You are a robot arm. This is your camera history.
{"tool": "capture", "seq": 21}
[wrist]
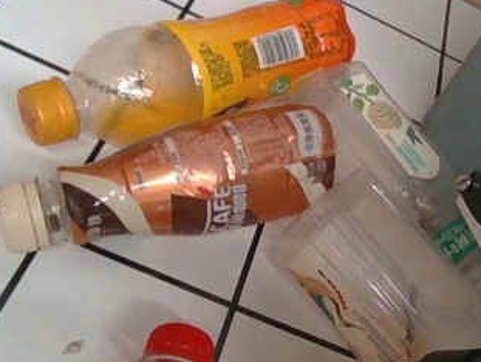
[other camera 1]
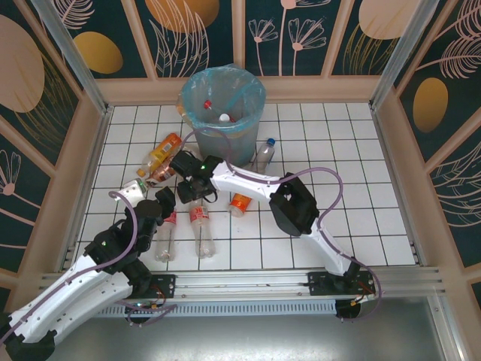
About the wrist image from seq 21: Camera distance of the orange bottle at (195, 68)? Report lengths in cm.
approximately 32.3 cm
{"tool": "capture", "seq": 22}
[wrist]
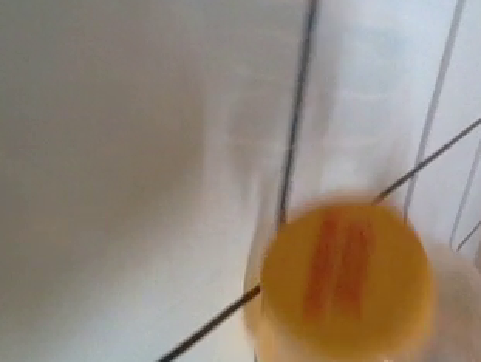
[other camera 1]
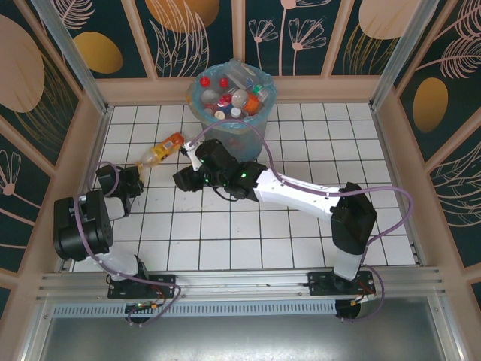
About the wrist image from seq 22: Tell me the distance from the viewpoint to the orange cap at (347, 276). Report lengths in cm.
approximately 13.1 cm
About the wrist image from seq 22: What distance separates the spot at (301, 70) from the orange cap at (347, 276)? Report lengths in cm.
approximately 4.8 cm
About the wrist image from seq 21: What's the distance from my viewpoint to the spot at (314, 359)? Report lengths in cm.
approximately 30.8 cm
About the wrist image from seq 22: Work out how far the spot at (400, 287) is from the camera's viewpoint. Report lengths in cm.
approximately 12.8 cm
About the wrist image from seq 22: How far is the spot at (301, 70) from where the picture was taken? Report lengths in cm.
approximately 14.0 cm
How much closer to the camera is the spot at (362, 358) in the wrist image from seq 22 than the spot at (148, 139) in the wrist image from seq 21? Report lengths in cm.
18.0 cm
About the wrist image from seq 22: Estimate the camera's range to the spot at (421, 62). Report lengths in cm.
approximately 20.1 cm
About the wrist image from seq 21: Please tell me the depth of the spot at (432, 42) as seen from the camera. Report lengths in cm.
approximately 51.6 cm
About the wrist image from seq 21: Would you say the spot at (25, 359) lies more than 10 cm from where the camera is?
yep
